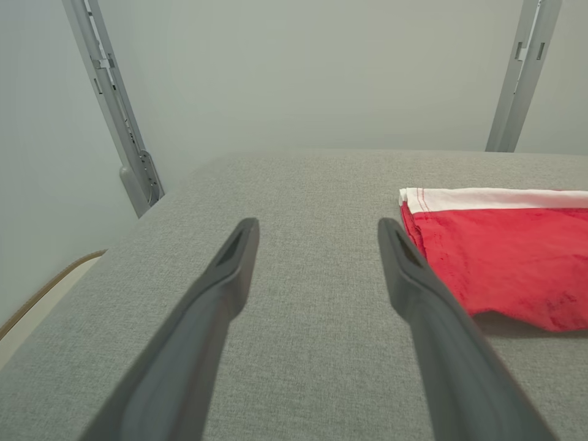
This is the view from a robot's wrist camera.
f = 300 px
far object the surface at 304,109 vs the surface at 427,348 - the surface at 304,109
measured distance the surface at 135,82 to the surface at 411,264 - 0.927 metres
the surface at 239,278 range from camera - 0.083 metres
